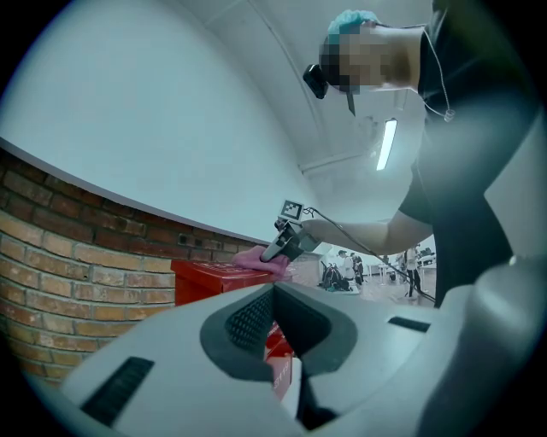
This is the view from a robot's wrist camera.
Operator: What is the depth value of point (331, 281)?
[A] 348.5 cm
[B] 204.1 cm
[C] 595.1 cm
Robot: B
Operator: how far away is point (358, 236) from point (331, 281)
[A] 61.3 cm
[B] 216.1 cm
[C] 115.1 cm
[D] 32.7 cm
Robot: B
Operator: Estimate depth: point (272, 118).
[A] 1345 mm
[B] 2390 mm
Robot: A
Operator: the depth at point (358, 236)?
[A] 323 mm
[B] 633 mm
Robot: A
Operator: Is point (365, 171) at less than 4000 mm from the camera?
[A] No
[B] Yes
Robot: B
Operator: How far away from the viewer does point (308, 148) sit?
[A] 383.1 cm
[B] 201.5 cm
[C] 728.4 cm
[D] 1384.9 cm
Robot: B
